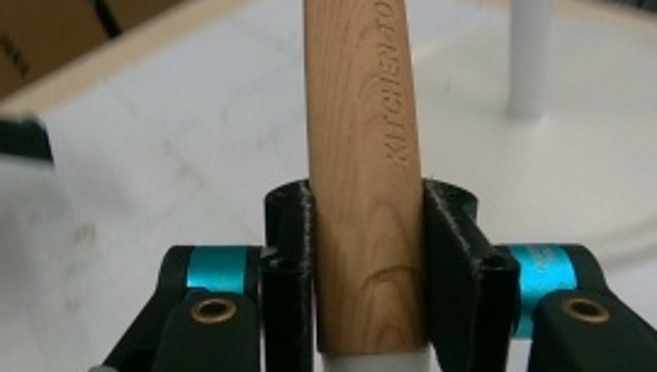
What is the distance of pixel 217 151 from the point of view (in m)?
0.361

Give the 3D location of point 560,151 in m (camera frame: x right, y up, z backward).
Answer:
(0.118, 0.017, -0.274)

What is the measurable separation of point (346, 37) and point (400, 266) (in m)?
0.050

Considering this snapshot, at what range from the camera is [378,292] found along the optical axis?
92 millimetres

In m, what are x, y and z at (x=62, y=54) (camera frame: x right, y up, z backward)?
(-0.908, 0.448, -1.783)

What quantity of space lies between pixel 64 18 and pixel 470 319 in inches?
77.58

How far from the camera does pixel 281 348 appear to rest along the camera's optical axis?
7.4 centimetres

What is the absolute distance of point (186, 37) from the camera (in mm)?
497

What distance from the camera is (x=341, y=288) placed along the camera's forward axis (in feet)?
0.307

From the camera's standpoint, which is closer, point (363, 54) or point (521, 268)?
point (521, 268)

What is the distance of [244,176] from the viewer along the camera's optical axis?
13.21 inches

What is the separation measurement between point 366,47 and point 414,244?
43 mm

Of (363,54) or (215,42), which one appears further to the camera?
(215,42)

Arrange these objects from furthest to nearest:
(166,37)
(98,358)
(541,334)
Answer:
(166,37) > (98,358) > (541,334)

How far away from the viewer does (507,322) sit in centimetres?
7.2

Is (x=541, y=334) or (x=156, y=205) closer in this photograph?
(x=541, y=334)

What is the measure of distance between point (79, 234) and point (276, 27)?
0.246 m

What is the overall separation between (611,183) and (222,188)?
0.707 feet

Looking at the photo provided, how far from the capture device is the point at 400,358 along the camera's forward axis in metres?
0.088

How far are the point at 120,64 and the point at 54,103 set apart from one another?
0.072m

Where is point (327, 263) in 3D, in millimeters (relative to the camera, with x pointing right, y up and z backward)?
(0, -14, -96)

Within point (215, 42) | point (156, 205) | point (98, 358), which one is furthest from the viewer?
point (215, 42)

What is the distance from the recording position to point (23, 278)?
31.4 cm
